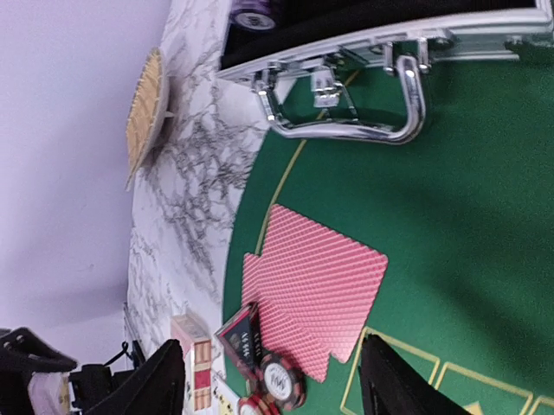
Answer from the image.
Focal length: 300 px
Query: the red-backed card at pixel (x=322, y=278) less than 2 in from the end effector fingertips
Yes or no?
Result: no
